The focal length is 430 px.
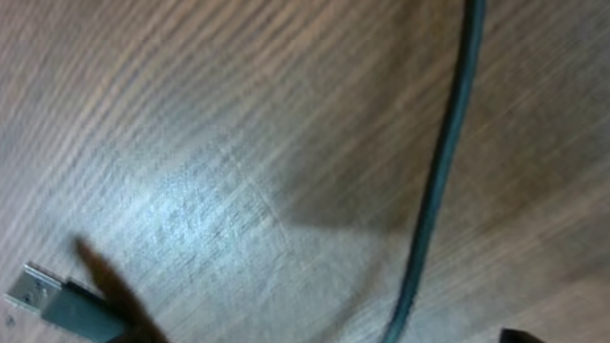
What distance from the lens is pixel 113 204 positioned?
14.1 cm

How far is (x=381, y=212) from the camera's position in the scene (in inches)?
4.62

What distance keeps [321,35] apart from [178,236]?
0.076 meters

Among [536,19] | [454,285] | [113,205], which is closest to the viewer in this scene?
[536,19]

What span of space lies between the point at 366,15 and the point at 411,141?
0.033 metres

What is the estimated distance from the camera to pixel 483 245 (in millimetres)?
112

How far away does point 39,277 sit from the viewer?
16.0 cm

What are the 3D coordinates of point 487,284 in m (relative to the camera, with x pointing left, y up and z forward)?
(-0.051, -0.031, 0.115)

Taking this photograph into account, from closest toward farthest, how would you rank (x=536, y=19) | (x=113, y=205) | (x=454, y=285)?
(x=536, y=19), (x=454, y=285), (x=113, y=205)

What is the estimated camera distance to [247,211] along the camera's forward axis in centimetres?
12.9

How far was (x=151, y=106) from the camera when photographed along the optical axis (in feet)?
0.417

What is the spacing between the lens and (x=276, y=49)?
11.2 cm

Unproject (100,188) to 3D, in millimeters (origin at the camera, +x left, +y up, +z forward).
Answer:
(65, -6, 141)

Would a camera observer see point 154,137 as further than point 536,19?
Yes

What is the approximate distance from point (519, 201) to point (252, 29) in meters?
0.081

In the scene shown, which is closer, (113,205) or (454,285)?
(454,285)

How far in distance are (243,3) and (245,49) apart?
0.011 m

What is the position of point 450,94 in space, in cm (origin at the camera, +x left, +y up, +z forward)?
(-3.5, 1.9, 10.4)

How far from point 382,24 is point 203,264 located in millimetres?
90

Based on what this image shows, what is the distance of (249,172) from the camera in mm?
125

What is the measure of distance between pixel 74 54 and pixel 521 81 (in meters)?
0.121

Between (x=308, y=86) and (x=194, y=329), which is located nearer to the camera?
(x=308, y=86)

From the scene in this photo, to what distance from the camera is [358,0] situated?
0.103 meters
